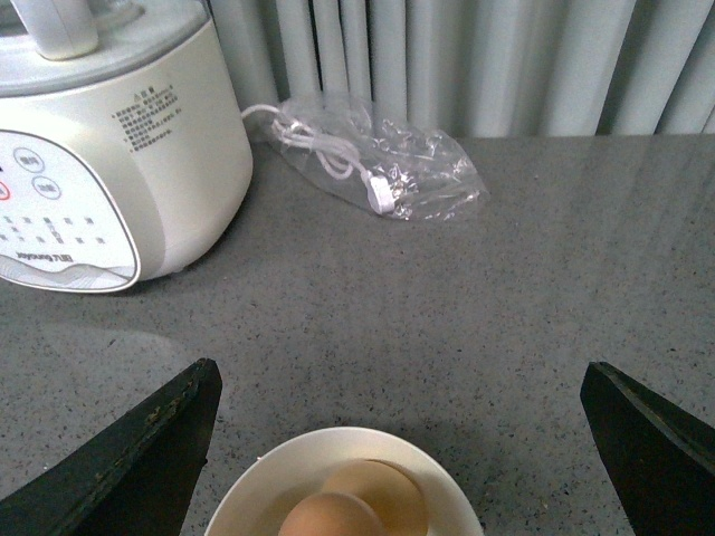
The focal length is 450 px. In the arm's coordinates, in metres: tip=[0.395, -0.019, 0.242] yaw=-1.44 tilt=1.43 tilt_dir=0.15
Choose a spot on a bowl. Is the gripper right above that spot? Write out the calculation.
Bowl: pixel (292, 474)
Where the gripper would land: below the image
Error right in the image ≈ -0.053 m
Error up in the image ≈ 0.041 m
Image right, in the arm's axes = (cos(yaw), sin(yaw)) = (cos(-1.44), sin(-1.44)) = (0.130, -0.991)
Image up, in the arm's axes = (-sin(yaw), cos(yaw)) = (0.991, 0.130)
Move = error right × image right + error up × image up = -0.053 × (0.130, -0.991) + 0.041 × (0.991, 0.130) = (0.034, 0.058) m
Target = tip + move = (0.395, -0.019) + (0.034, 0.058) = (0.429, 0.039) m
Distance to move = √(0.034² + 0.058²) = 0.067 m
Lined up (within 0.02 m)? 0.067 ≥ 0.02, so no
